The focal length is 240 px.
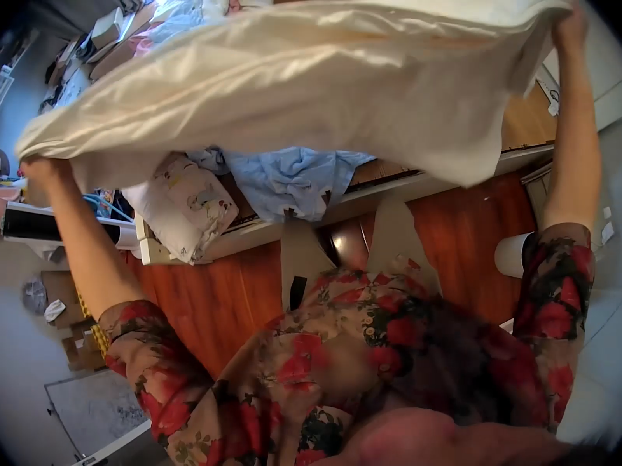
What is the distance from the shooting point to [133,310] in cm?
21.5

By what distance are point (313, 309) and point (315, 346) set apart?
0.251 ft

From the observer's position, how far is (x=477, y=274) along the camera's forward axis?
0.929 m

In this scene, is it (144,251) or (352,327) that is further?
(144,251)

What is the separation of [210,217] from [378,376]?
573mm

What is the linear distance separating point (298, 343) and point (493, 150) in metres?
0.646

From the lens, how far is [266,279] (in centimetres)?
128.9

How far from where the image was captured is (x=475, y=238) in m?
0.944

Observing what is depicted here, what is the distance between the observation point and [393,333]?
0.912 ft

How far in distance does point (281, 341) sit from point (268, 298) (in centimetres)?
96.6

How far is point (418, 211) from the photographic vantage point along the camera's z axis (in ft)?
3.499

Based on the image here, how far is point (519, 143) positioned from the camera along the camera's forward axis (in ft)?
2.052

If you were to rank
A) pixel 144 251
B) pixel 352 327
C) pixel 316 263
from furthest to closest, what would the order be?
1. pixel 144 251
2. pixel 316 263
3. pixel 352 327

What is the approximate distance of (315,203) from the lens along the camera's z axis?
27.89 inches

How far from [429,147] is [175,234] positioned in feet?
2.342

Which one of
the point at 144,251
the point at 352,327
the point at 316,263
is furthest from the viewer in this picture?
the point at 144,251

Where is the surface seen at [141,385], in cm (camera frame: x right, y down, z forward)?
(-17.8, 15.8, 16.4)

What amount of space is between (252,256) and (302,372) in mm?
1049

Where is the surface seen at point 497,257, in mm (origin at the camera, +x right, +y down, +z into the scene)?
(920, 112, 912)

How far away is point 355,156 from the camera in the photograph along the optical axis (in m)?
0.701

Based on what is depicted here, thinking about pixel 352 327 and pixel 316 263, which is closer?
pixel 352 327

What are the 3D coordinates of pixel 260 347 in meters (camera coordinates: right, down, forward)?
(-0.067, 0.150, 0.285)
